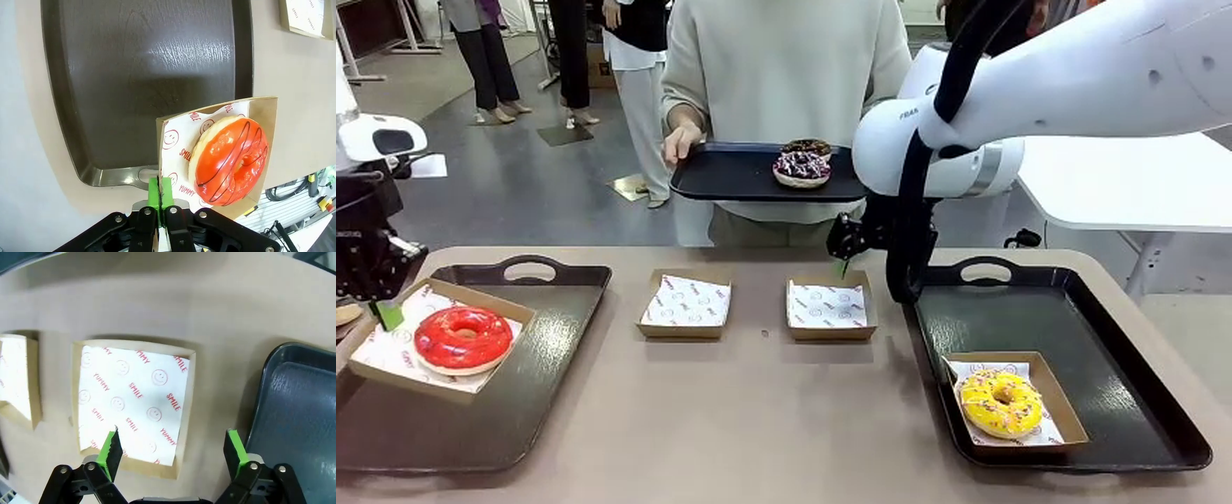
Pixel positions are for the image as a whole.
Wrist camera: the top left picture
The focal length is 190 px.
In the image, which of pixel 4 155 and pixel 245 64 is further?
pixel 4 155

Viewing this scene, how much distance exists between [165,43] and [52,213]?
0.436 meters

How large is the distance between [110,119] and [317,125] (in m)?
0.423

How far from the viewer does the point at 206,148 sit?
5.93 inches

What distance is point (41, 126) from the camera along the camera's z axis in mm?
272

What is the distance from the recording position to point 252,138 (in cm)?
16.0

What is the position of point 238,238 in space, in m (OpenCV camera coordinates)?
(0.033, 0.051, 0.075)

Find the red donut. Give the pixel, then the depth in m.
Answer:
(230,161), 0.153 m

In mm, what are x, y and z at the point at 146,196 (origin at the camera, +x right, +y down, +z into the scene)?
(-41, 131, 348)

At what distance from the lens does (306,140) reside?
346 mm

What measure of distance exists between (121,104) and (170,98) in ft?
0.236

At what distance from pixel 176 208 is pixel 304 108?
35.5 cm

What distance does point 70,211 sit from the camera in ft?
1.166

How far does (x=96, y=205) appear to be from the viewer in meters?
0.348

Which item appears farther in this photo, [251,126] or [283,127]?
[283,127]

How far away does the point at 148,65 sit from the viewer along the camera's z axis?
252 mm

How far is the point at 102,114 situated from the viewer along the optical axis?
10.81 inches
